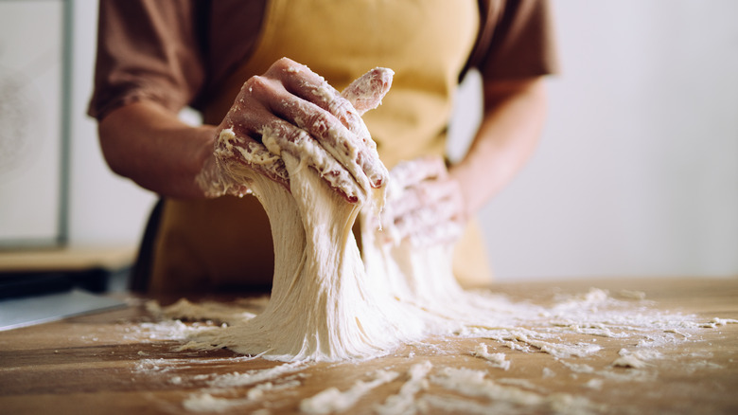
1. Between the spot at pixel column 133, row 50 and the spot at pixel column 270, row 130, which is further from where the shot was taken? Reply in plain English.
Of the spot at pixel column 270, row 130 and the spot at pixel column 133, row 50, the more distant from the viewpoint is the spot at pixel column 133, row 50.
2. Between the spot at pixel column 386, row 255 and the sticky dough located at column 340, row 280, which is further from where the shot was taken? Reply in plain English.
Of the sticky dough located at column 340, row 280 and the spot at pixel column 386, row 255, the more distant from the viewpoint is the spot at pixel column 386, row 255.
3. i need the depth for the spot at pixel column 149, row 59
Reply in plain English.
In camera coordinates, the spot at pixel column 149, row 59 has a depth of 78.1cm.
